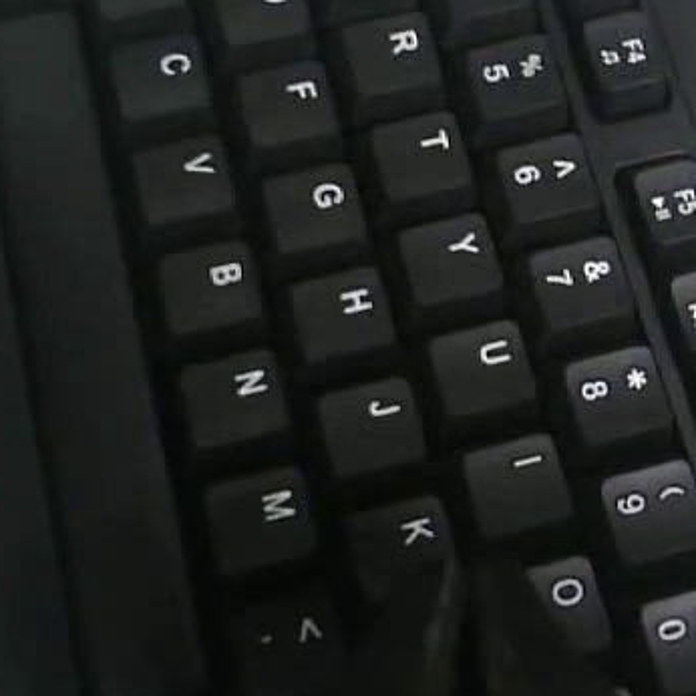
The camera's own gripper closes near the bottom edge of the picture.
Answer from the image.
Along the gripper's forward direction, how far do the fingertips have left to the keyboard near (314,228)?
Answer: 5.8 cm
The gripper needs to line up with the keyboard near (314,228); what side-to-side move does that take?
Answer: left by 2.3 cm
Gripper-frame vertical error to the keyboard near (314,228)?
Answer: up by 4.5 cm
